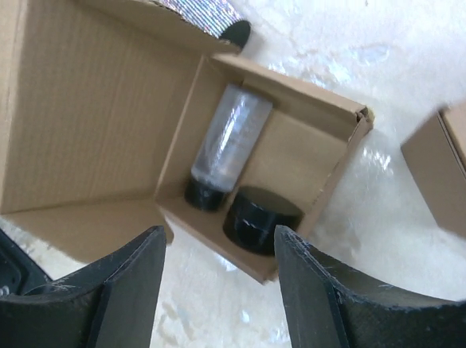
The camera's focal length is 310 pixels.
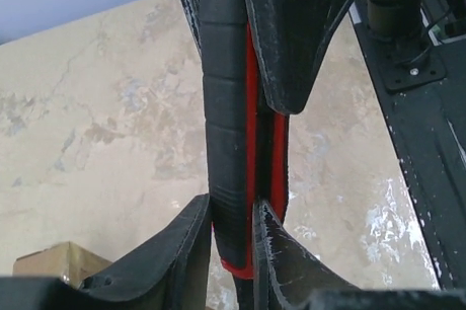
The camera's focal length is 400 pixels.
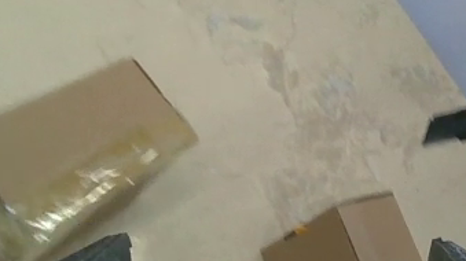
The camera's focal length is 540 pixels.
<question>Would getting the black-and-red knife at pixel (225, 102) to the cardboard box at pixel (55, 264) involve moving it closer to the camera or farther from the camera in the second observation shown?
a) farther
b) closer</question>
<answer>a</answer>
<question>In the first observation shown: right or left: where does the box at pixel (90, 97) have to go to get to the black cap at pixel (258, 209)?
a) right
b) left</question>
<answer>a</answer>
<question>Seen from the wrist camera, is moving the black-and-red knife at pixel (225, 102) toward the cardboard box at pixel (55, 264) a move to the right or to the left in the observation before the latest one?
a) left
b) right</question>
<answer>a</answer>
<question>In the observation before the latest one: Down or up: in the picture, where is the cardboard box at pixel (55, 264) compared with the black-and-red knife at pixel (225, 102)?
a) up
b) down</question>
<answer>b</answer>
